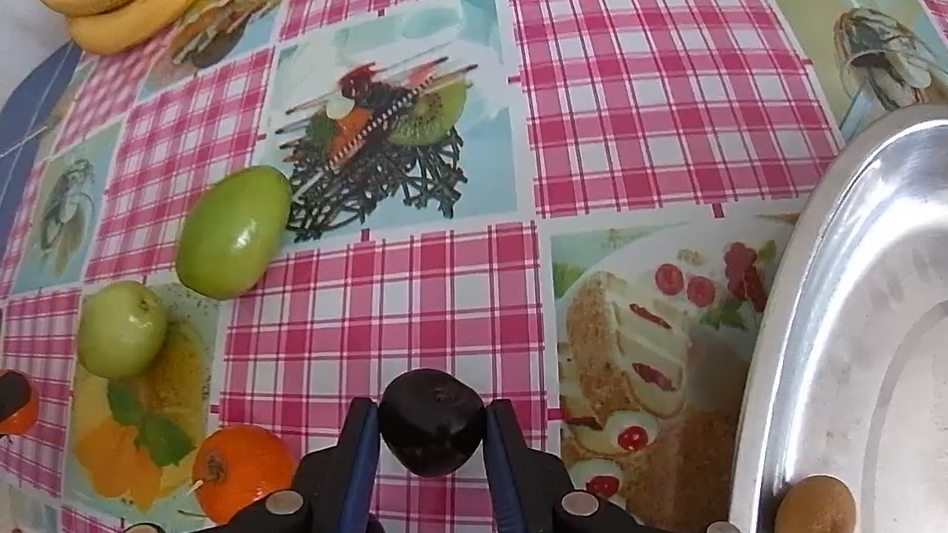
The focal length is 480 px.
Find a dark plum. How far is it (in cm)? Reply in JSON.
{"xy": [431, 431], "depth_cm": 11.2}
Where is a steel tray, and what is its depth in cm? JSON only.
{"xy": [810, 328], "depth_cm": 10.6}
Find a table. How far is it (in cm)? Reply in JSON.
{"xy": [653, 93], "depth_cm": 15.5}
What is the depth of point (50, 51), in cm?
42.6
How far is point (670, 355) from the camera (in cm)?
12.9
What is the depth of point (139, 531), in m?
0.065
